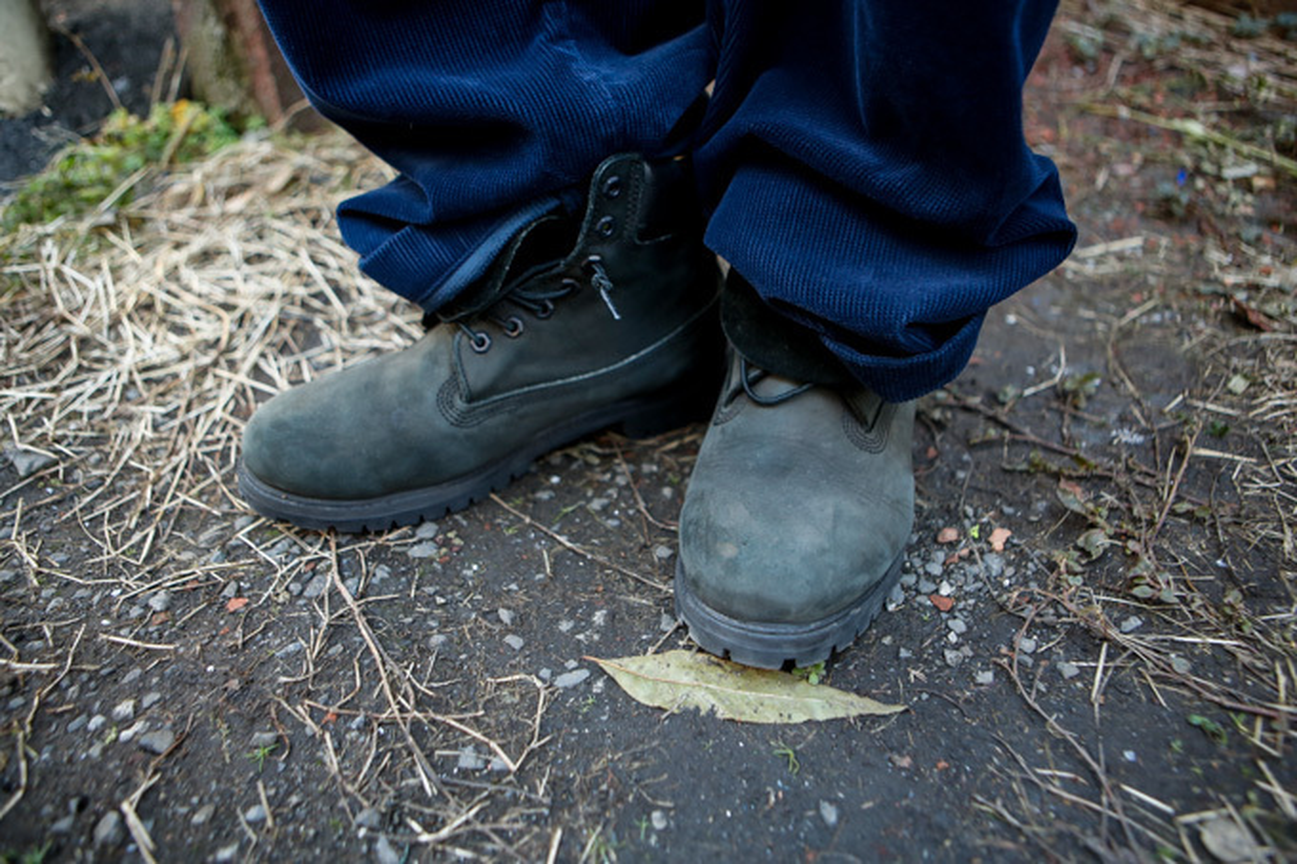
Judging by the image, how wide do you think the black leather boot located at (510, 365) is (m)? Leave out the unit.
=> 0.10
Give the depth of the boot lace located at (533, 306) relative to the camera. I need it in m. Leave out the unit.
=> 0.57
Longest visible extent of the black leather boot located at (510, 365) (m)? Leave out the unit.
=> 0.29
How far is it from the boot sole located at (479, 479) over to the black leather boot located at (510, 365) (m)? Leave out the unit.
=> 0.07
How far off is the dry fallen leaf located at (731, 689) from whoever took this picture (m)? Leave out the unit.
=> 0.50
